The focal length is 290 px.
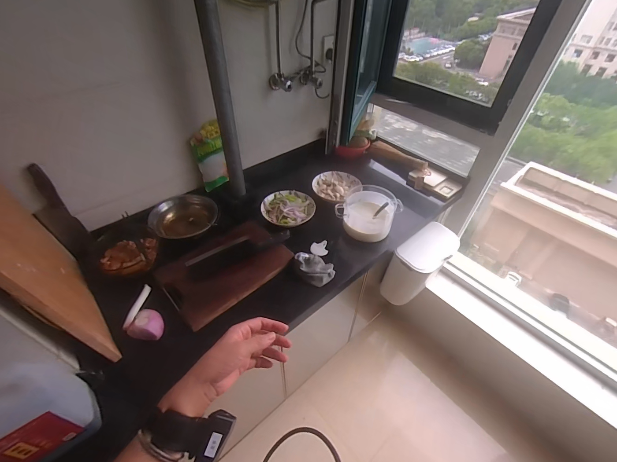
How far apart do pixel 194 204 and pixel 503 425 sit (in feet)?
5.656

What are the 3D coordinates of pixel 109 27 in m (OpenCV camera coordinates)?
(-0.587, -0.598, 0.860)

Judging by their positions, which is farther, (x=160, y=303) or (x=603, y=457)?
(x=603, y=457)

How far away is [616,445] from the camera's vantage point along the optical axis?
41.23 inches

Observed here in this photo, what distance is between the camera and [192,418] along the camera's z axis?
1.177 feet

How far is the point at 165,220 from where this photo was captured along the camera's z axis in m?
0.940

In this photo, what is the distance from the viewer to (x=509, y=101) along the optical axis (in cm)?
91.4

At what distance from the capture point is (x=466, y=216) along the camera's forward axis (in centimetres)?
117.0

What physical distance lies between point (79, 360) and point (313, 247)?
1.995ft

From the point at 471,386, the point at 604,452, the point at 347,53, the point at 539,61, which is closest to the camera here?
the point at 347,53

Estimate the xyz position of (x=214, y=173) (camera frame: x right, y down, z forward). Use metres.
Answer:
(-0.321, -0.198, 1.001)

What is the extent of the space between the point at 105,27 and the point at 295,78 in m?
0.583

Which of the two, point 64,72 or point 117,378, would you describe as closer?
point 117,378

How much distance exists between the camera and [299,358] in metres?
1.244

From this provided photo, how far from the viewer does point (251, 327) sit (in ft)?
1.449

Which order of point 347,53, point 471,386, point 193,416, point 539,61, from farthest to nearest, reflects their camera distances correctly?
1. point 471,386
2. point 539,61
3. point 347,53
4. point 193,416

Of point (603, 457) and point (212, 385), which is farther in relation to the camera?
point (603, 457)

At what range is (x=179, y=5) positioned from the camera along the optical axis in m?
0.794

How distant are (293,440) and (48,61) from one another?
4.589 ft

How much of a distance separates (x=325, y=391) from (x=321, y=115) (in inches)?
46.21

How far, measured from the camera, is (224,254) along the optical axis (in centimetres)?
84.0

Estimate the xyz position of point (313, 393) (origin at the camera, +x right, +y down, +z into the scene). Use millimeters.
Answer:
(20, 700, 1260)

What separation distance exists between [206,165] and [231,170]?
0.092m
